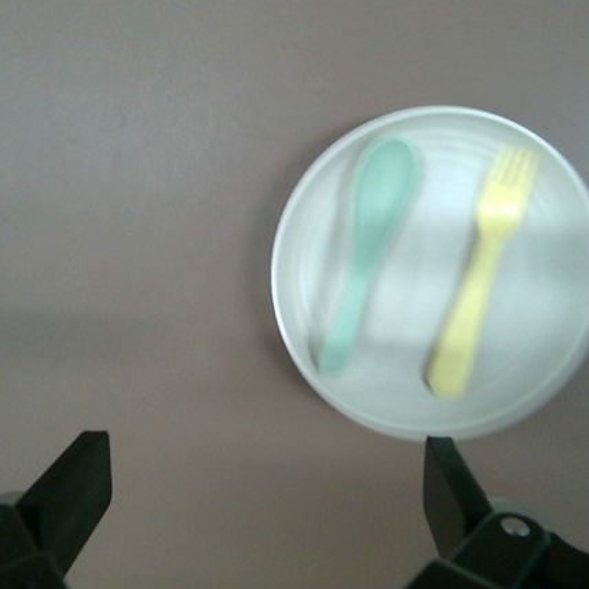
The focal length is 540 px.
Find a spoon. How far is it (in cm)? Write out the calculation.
Position in the image: (387, 172)
Edges: (353, 348), (395, 138)
Size in pixels = sqrt((395 - 353)**2 + (348 - 138)**2) = 214 px
True size ~ 13.4 cm
Depth = focal length * true size / size in pixels = 540 * 13.4 / 214 = 33.8 cm
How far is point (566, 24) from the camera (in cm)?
32.2
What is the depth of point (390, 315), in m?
0.344
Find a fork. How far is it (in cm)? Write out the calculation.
Position in the image: (500, 209)
Edges: (438, 393), (521, 148)
Size in pixels = sqrt((521 - 438)**2 + (393 - 148)**2) = 259 px
True size ~ 16.2 cm
Depth = focal length * true size / size in pixels = 540 * 16.2 / 259 = 33.8 cm
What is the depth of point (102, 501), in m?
0.147
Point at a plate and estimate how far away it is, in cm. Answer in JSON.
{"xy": [547, 306], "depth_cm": 34.2}
